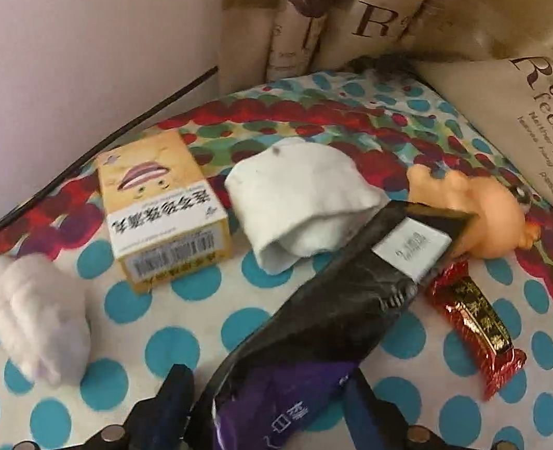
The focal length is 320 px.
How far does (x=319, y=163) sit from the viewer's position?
142mm

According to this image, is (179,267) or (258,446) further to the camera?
(179,267)

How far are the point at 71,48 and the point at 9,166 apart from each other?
0.314 feet

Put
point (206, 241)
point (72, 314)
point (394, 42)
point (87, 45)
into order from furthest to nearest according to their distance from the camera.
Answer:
point (394, 42) > point (87, 45) > point (206, 241) > point (72, 314)

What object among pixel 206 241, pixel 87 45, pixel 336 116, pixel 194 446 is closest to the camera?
pixel 194 446

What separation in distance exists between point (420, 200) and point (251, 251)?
88 mm

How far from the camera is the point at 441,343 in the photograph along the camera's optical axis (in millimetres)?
126

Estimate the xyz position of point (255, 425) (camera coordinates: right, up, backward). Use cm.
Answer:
(-0.6, -5.9, -8.1)

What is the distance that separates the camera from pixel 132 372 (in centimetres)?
11.1

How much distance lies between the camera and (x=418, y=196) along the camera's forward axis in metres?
0.148

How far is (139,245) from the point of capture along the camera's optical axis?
0.119 meters

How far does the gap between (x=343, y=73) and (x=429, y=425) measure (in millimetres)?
326

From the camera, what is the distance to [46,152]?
0.622 feet

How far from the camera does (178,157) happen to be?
15.8 centimetres

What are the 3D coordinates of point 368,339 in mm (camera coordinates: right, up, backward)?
(32, -38, -100)

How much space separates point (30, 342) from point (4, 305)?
0.023 m

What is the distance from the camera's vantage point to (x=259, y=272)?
0.148 meters

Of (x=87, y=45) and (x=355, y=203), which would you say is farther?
(x=87, y=45)

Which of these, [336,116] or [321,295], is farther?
[336,116]

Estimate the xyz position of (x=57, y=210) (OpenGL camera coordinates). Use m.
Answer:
(-0.140, 0.016, -0.172)

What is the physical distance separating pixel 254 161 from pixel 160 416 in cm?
11.0

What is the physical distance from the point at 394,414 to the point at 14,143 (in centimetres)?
26.7

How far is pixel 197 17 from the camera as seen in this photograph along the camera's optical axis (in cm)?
21.3
